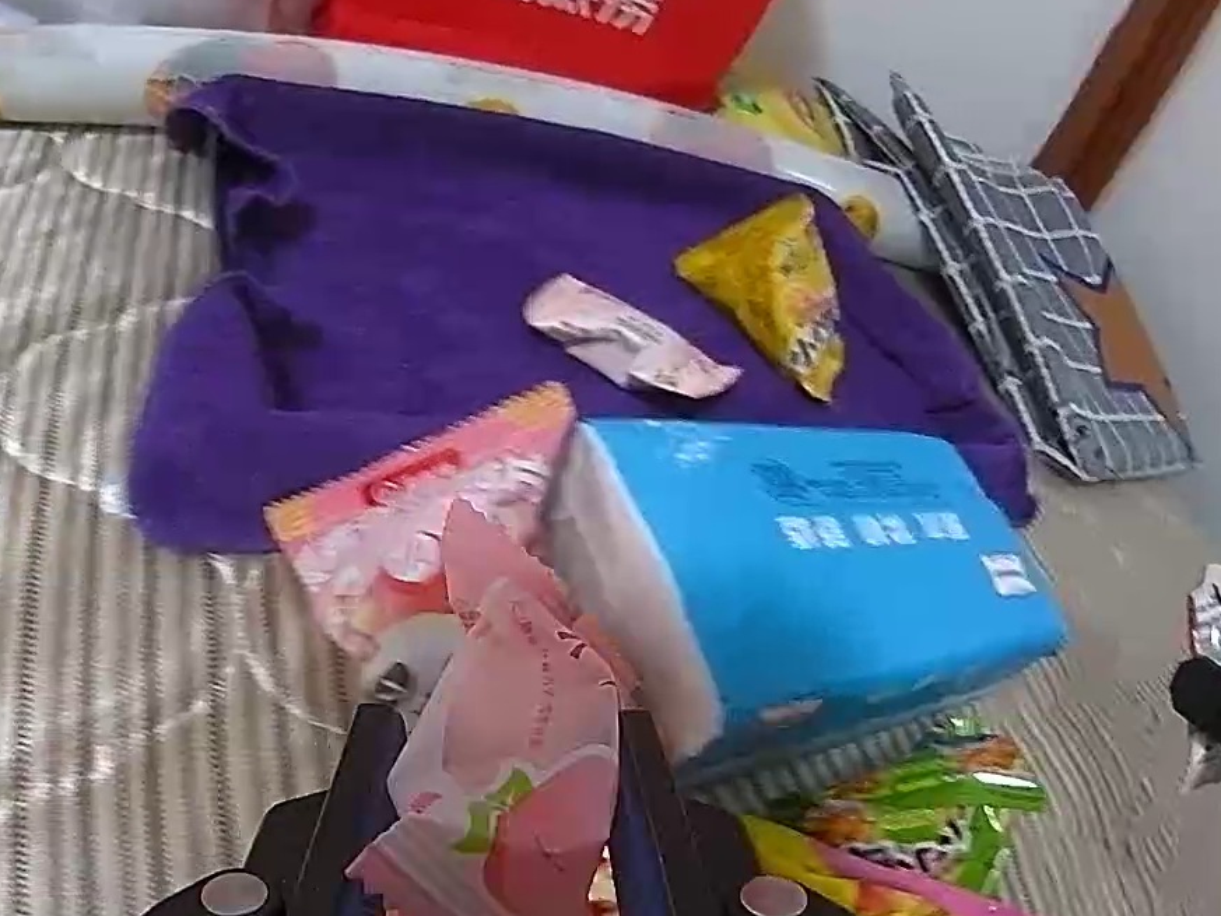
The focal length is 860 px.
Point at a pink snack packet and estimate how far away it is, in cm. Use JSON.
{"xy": [505, 776], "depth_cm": 10.9}
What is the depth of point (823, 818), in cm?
20.5
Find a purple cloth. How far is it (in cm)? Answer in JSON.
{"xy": [389, 234], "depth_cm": 33.1}
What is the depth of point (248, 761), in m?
0.186
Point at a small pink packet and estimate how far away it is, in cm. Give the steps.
Location: (592, 322)
Edge pixels: (532, 293), (715, 395)
Apparent span = sqrt((715 - 532)^2 + (395 - 293)^2) = 210 px
True span ≈ 7.8 cm
Distance from the camera = focal length * true span / apparent span = 860 * 7.8 / 210 = 31.9 cm
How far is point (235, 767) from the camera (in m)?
0.185
